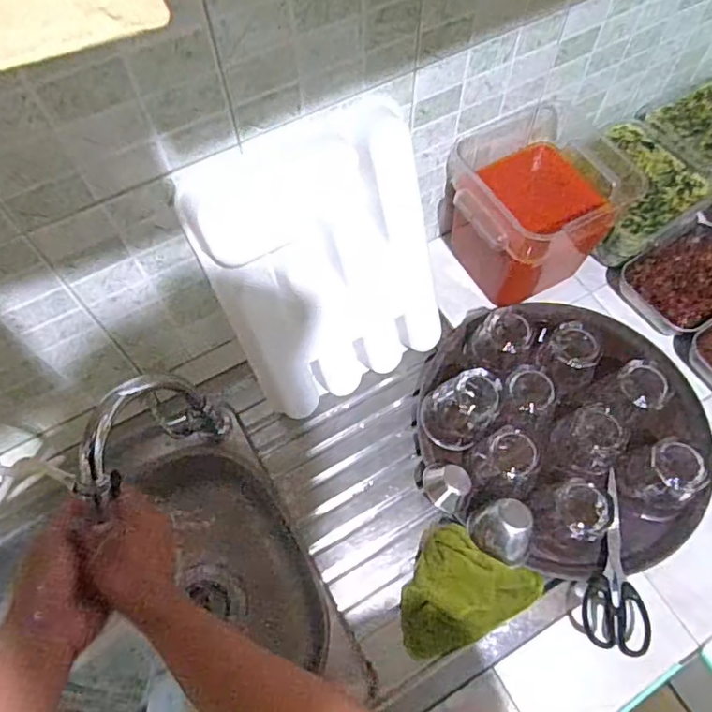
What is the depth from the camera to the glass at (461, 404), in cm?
66.9
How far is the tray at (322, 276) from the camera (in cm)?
61.3
